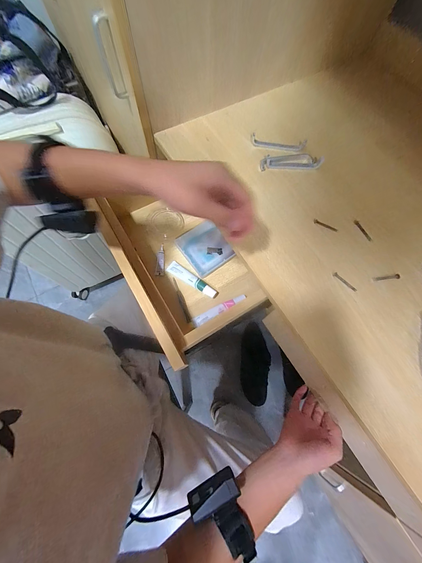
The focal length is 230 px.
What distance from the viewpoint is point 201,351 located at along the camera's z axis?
3.138ft

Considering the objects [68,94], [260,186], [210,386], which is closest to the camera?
[260,186]

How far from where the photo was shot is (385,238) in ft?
1.227

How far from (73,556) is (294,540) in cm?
98.8

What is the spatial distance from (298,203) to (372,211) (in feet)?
0.402

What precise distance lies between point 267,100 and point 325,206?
0.291m

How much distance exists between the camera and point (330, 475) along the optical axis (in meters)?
0.625

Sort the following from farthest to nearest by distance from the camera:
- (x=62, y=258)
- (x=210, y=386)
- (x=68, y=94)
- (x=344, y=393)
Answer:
(x=210, y=386) > (x=62, y=258) > (x=68, y=94) > (x=344, y=393)

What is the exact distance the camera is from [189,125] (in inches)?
17.98

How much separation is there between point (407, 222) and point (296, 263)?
0.212m

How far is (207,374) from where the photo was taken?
0.956 meters

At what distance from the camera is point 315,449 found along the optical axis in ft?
1.141

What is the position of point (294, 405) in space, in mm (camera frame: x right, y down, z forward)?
(158, 235, 435)

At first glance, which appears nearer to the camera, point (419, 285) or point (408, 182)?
point (419, 285)

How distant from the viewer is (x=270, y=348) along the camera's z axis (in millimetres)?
1032

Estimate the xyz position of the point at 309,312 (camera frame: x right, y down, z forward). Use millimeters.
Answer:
(144, 45, 335)

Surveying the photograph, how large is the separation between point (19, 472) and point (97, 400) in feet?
0.433

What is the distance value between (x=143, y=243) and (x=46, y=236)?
0.381 m

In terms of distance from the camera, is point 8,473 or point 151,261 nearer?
point 8,473

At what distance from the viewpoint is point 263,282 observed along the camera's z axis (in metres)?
0.347

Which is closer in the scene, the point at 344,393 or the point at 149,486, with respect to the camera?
the point at 344,393

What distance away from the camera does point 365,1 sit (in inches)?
18.14

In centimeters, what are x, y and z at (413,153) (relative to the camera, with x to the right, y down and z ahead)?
(39.6, -25.1, 45.0)
